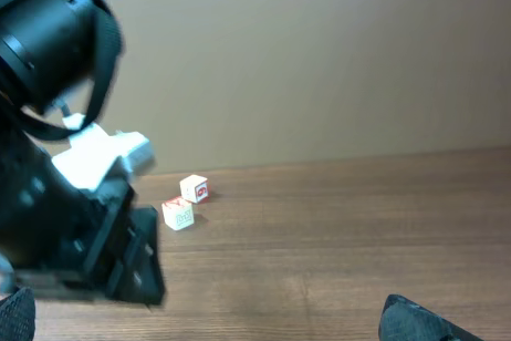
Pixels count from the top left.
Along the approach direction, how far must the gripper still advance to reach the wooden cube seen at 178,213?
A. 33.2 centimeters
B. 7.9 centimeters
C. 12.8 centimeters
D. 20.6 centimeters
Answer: A
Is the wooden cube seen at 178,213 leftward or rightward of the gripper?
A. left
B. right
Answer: A
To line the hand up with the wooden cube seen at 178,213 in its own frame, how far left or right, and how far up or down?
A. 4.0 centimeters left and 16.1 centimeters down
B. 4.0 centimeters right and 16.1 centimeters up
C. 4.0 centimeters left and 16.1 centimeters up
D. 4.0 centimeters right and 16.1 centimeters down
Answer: A
